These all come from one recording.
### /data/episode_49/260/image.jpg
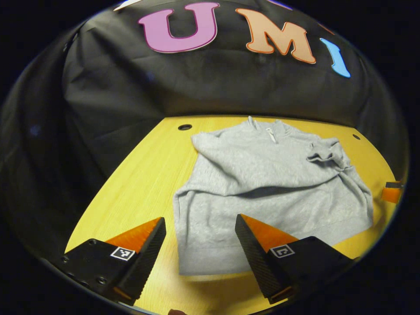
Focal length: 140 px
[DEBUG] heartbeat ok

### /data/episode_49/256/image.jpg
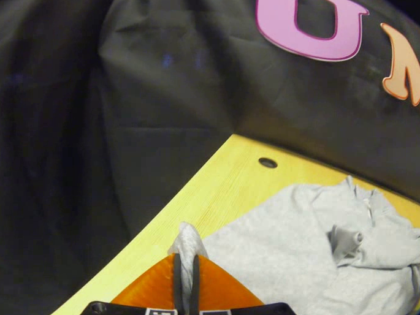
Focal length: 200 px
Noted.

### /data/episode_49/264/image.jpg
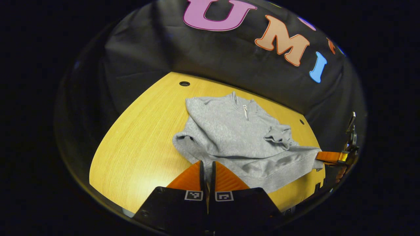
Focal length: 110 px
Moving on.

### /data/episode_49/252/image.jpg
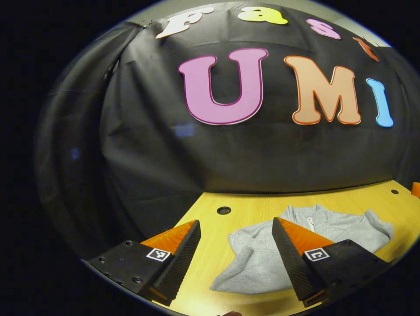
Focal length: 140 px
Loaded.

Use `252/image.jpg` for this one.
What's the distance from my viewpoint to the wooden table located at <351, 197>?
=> roughly 343 millimetres
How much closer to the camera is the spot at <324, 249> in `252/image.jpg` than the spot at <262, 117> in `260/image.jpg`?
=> 506 millimetres
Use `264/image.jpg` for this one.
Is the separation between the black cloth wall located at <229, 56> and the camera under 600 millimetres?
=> yes
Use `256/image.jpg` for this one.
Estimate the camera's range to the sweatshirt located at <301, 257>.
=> roughly 228 millimetres
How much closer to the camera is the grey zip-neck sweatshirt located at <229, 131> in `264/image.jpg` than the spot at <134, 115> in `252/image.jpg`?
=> 216 millimetres
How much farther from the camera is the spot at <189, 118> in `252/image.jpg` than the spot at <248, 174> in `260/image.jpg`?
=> 267 millimetres
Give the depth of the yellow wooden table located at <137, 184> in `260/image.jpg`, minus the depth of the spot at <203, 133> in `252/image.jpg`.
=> -203 millimetres
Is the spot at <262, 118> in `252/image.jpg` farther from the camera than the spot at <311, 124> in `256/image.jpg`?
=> no
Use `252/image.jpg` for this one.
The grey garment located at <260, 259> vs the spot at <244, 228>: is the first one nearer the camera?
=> yes
